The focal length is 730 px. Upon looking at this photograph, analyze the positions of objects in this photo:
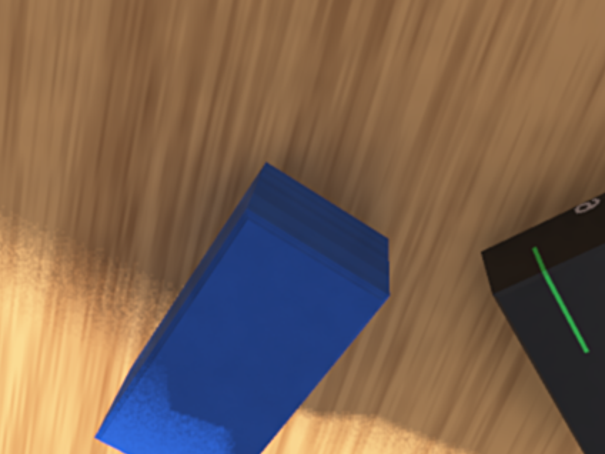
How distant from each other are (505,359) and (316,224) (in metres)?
0.066

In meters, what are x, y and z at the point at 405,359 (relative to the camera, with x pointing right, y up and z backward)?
(0.026, -0.034, -0.186)

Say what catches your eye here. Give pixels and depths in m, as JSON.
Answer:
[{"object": "block", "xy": [248, 336], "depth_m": 0.152}]

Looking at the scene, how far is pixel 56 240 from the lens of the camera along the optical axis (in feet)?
0.593

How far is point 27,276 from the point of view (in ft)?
0.610

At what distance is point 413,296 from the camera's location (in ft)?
0.583

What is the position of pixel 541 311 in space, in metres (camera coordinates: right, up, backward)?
(0.050, -0.018, -0.152)

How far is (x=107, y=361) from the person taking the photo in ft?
0.640

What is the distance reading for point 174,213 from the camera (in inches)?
6.87

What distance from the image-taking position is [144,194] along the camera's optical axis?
173mm

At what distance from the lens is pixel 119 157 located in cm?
17.0

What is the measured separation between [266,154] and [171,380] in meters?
0.054

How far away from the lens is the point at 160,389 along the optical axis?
0.160 meters
